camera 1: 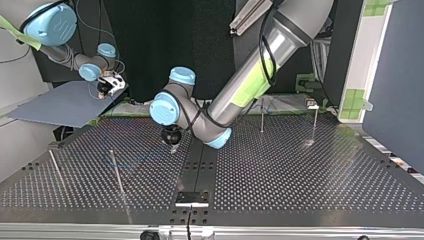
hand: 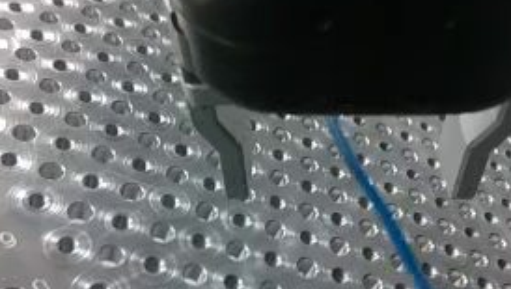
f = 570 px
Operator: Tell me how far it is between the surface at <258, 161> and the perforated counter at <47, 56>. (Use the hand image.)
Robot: 99 mm
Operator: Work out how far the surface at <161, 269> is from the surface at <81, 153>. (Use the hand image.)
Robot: 56 mm
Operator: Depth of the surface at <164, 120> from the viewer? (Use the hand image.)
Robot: 249 mm
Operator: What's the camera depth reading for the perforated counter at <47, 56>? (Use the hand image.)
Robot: 251 mm
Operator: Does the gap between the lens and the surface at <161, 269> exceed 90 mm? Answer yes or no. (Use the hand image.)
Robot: yes
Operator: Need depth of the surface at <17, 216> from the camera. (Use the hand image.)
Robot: 194 mm
